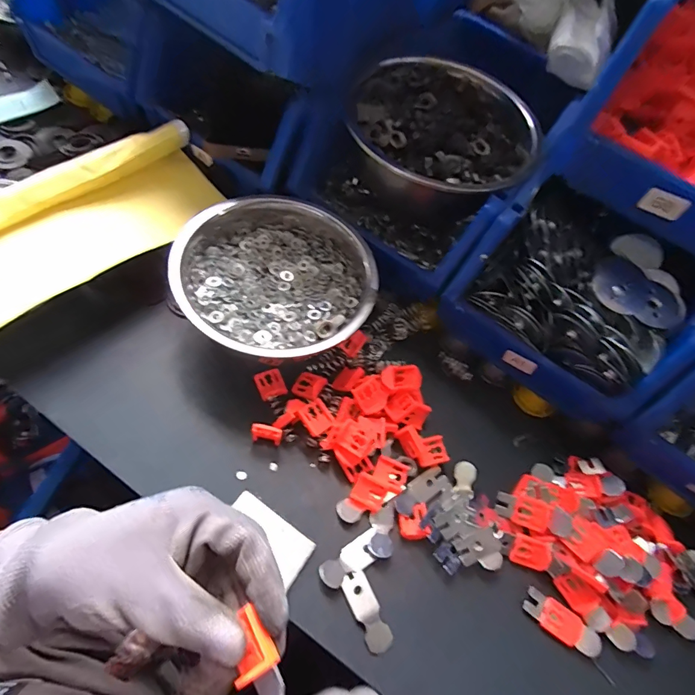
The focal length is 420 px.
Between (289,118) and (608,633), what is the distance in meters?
0.552

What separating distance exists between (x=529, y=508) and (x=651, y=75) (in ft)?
1.662

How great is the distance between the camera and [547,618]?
355 millimetres

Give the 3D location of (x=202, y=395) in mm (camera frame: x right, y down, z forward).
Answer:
(-140, 46, 403)

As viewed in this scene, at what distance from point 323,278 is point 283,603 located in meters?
0.298

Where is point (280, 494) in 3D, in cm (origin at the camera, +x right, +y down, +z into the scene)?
(-5.9, 13.0, 37.0)

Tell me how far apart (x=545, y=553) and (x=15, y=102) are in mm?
829

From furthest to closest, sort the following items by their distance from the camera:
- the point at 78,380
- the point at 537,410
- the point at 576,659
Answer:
the point at 537,410, the point at 78,380, the point at 576,659

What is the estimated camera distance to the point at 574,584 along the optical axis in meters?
0.365

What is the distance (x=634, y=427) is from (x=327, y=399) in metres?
0.288

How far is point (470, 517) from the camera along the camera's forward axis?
0.375 m

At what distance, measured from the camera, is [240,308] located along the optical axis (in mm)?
395

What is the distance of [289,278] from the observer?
0.426 meters

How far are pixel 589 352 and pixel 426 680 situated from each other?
0.308 m

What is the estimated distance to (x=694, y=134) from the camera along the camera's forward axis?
454 millimetres

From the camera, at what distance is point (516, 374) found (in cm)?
44.2

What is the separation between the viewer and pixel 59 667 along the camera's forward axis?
14.95 inches

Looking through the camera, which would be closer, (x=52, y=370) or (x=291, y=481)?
(x=291, y=481)

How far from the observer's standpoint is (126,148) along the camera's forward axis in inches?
16.71

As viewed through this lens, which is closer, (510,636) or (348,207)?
(510,636)

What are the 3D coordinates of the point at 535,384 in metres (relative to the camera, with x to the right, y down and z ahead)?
(0.196, 0.038, 0.435)

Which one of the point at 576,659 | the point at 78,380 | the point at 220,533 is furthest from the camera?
the point at 78,380
